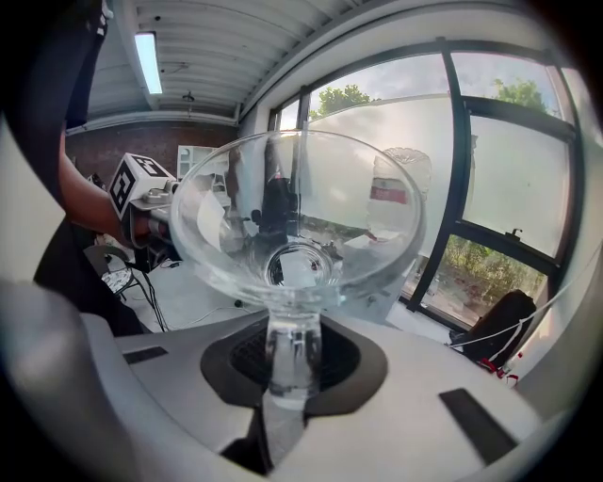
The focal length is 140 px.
### How far off is the point at 196,315 from whoever took this picture? (in cm) A rough figure will do.
Approximately 100 centimeters

### Find the depth of the point at 216,311. (in cm) A rough figure will do.
Approximately 111 centimeters

### Let me check the distance from the point at 426,248 to the point at 399,315. (in cm) A rough figure will do.
Approximately 52 centimeters

### Determine whether the point at 426,248 is located at a distance greater than 33 centimeters from the camera.
Yes

### How far away from the viewer does the point at 211,313 sit? (in cm) A rough figure will do.
Approximately 107 centimeters

### distance camera the point at 221,306
(in cm) A rough figure will do.
Approximately 118 centimeters

### What's the range from the camera to the point at 365,138? (in cm) A rough figure will do.
Approximately 110 centimeters

### Say the depth of the point at 399,315. (in cm) A rough figure will do.
Approximately 83 centimeters

